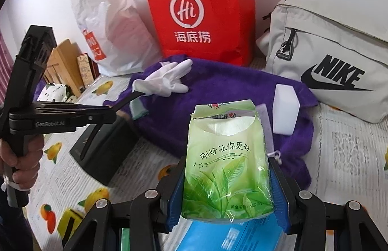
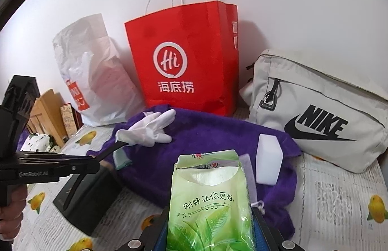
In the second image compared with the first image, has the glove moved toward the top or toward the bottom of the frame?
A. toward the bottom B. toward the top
A. toward the bottom
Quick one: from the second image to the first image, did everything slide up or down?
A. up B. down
A. up
